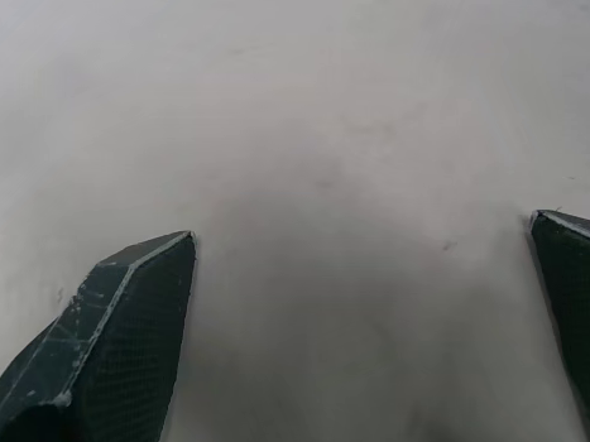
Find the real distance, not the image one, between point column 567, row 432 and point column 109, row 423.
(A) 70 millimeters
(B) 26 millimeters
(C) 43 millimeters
A
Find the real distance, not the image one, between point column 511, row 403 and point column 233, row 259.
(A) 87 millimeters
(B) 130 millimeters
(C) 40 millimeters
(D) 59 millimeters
D
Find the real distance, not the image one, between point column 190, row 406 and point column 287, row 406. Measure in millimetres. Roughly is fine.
17 millimeters
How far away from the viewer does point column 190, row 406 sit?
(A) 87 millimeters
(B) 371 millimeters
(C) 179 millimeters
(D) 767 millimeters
A
